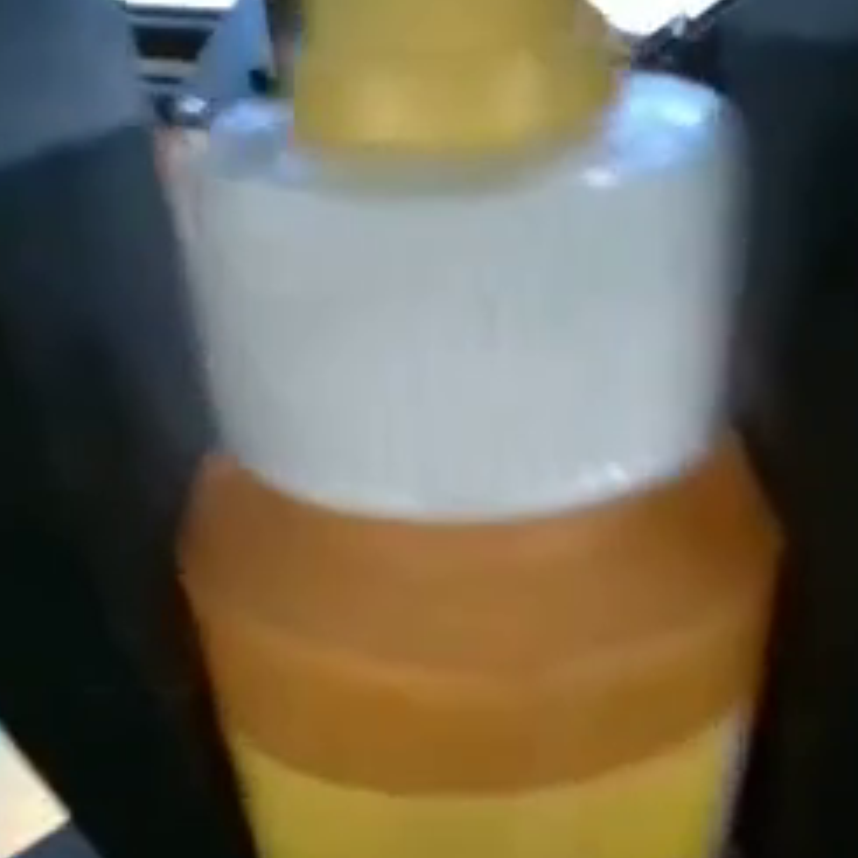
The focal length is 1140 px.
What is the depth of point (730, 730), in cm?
5.9
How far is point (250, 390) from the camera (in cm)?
5.4
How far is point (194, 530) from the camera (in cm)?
5.9
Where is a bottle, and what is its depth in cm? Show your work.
Pixel: (478, 537)
Edges: (187, 588), (768, 588)
Apparent size = 768 - 187 = 581 px
Actual size ~ 2.9 cm
Distance = focal length * actual size / apparent size = 1140 * 2.9 / 581 = 5.7 cm
